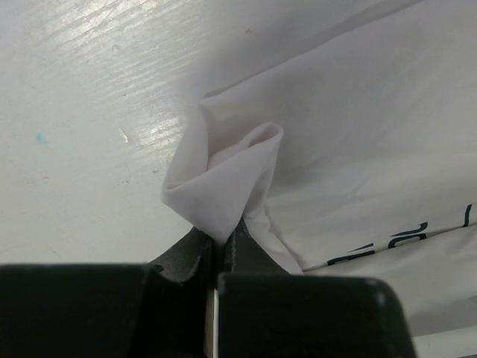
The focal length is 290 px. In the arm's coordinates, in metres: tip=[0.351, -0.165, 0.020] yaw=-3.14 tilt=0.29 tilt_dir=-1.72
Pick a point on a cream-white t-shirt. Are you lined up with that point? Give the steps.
Cream-white t-shirt: at (358, 134)
Spot straight below the gripper: (225, 204)
Gap right in the picture ~ 0.061 m
Gap up in the picture ~ 0.042 m
Picture right, in the arm's axes = (cos(yaw), sin(yaw)) = (cos(-3.14), sin(-3.14)) = (-1.000, -0.002)
Picture up, in the arm's axes = (-sin(yaw), cos(yaw)) = (0.002, -1.000)
Move = gap right * picture right + gap up * picture up = 0.061 * (-1.000, -0.002) + 0.042 * (0.002, -1.000) = (-0.061, -0.042) m
Goal = tip + move = (0.351, -0.165) + (-0.061, -0.042) = (0.290, -0.207) m
Length of the move = sqrt((-0.061)**2 + (-0.042)**2) = 0.074 m
Lined up (within 0.02 m)? 0.074 >= 0.02, so no
